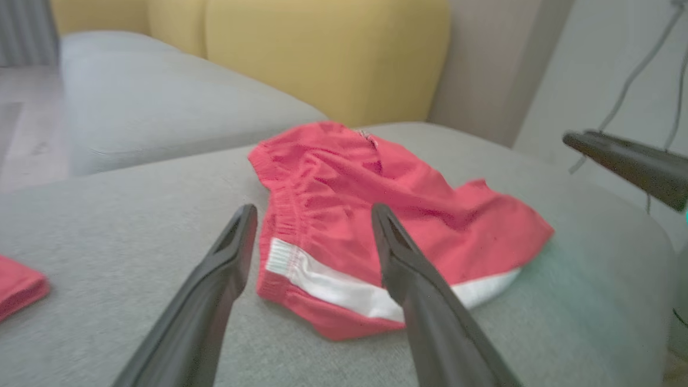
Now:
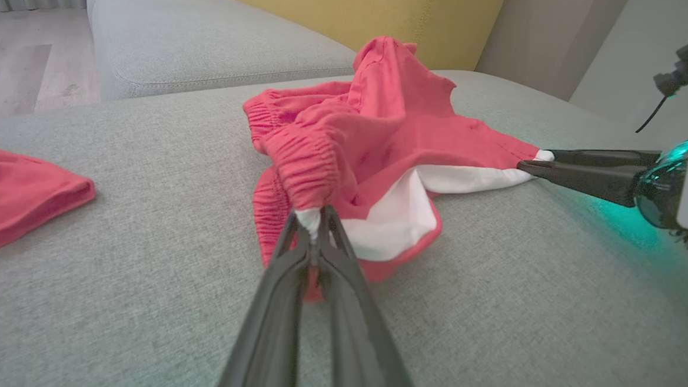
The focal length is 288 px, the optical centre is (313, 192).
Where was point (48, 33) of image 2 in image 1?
[21, 91]
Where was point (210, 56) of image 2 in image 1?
[176, 123]
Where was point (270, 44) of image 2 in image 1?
[234, 107]
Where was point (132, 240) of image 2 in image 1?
[79, 334]
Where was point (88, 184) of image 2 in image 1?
[42, 281]
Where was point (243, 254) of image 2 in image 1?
hidden
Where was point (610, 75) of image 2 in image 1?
[546, 116]
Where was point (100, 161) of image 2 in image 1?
[55, 252]
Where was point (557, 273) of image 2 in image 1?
hidden
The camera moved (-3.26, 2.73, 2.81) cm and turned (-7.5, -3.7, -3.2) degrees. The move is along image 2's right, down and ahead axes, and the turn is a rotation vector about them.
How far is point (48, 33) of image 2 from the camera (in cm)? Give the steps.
In image 1: (21, 91)
Lens distortion: too large to triangulate
Estimated depth ≈ 176.7 cm
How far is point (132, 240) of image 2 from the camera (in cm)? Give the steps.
In image 1: (79, 334)
Lens distortion: too large to triangulate
Estimated depth ≈ 14.8 cm
